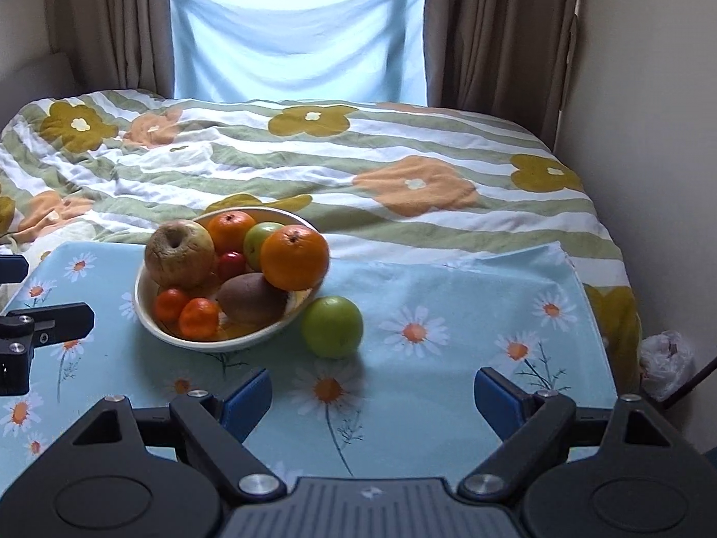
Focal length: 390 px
(1) To slide the white bag located at 668,362 to the horizontal centre of the photo, which way should it move, left or right?
Solution: Left.
(2) Does the cream bowl located at 148,316 come after or before the image centre in a right-to-left scan?
Solution: After.
